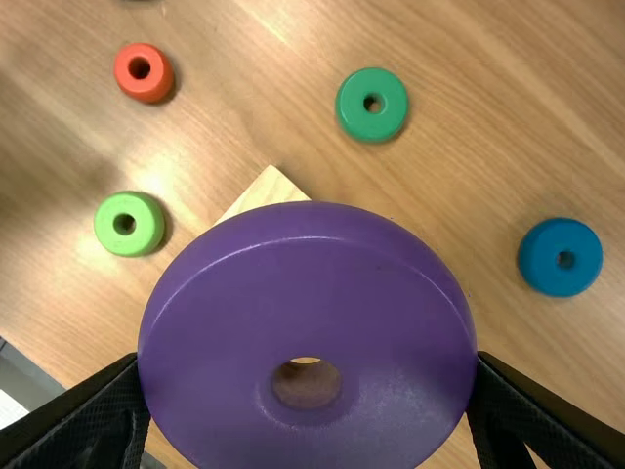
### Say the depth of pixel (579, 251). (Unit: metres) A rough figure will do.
0.31

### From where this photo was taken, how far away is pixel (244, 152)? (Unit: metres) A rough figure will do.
0.31

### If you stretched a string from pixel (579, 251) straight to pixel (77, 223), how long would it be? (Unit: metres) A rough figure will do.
0.42

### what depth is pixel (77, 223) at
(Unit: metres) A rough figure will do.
0.31

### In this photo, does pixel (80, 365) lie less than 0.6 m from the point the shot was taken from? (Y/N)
Y

